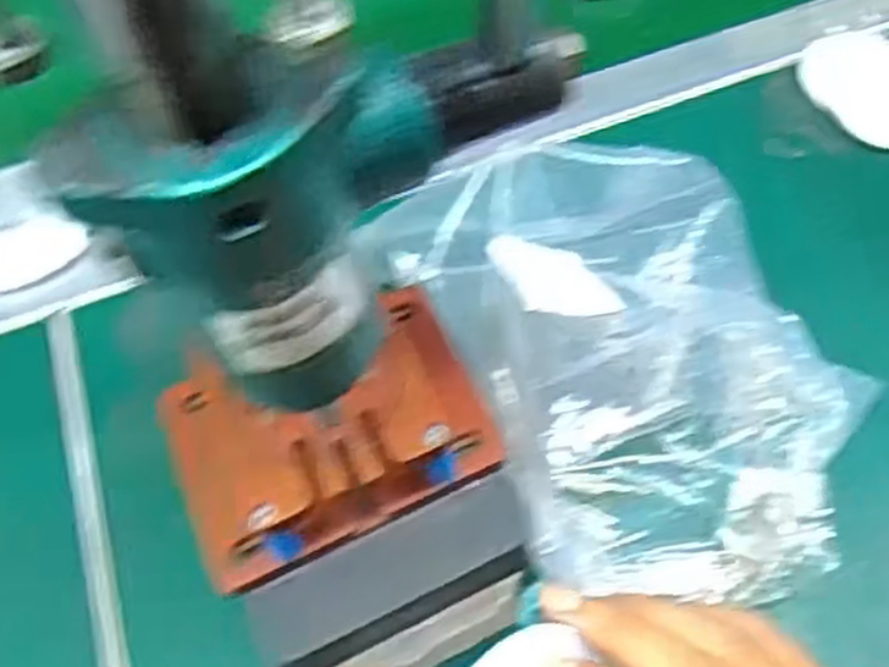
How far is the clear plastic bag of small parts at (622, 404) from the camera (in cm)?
42.2
